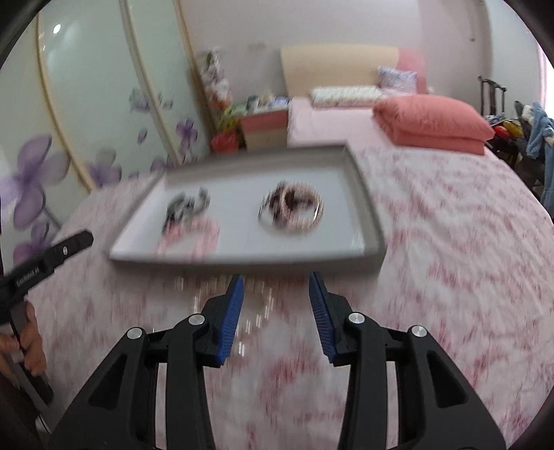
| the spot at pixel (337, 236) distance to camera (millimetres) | 211 |
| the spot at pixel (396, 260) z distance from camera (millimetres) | 176 |
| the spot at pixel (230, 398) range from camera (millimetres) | 116 |
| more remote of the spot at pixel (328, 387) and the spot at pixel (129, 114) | spot at pixel (129, 114) |
